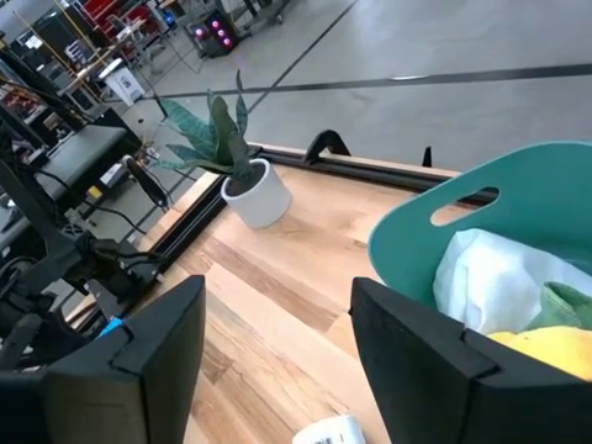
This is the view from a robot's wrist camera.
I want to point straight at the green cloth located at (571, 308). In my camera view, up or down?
down
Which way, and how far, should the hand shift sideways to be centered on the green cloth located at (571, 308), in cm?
right: 20.9
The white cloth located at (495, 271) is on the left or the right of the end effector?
right
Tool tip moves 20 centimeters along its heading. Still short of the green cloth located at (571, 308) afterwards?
no
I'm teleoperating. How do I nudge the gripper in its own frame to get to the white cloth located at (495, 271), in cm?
right: 19.1, down: 9.1 and forward: 18.9
